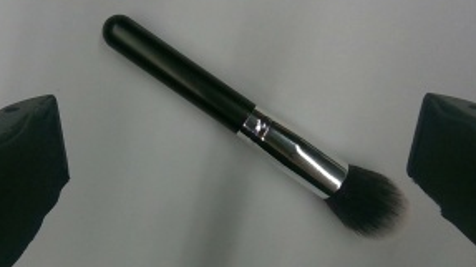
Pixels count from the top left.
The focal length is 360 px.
I'm about to grab the black handle @ (135, 42). How wide is it?
=> 1.4 centimeters
For a 6 centimeters opening, is the bristle tuft narrow enough?
=> Yes
Need the black handle @ (135, 42)'s length.
=> Looks like 7.6 centimeters.
